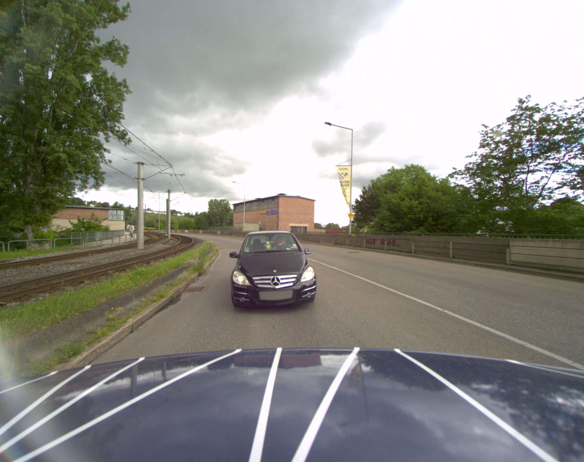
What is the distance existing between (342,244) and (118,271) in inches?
593

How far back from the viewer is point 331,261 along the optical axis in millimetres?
11735

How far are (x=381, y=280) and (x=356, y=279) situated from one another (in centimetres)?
76

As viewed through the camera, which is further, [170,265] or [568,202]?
[568,202]

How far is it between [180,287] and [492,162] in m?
19.9

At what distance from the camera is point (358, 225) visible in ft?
98.5

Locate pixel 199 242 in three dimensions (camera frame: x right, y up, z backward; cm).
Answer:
(-1071, -137, -2592)

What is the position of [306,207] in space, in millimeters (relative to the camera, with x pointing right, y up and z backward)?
(3287, 5614, -54394)

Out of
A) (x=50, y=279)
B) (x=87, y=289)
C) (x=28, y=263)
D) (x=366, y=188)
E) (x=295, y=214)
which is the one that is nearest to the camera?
(x=87, y=289)

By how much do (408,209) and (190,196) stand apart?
27883 mm

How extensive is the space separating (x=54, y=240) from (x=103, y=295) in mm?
19523

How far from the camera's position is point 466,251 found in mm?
9607

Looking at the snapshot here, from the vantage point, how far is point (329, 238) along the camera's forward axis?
20.8 metres

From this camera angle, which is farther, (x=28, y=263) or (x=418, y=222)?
(x=418, y=222)

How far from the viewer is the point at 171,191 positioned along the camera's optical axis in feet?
102

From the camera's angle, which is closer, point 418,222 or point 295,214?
point 418,222

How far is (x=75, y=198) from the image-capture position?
19.2m

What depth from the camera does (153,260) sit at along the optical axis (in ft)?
37.7

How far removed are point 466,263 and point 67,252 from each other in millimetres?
22830

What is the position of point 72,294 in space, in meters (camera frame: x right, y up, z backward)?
(-5.78, -1.66, -5.71)

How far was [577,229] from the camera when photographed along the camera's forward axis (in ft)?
42.4

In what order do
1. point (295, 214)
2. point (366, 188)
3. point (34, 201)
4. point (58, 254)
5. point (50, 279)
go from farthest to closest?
point (295, 214) > point (366, 188) > point (34, 201) > point (58, 254) > point (50, 279)

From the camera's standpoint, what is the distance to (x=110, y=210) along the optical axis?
45.7 meters
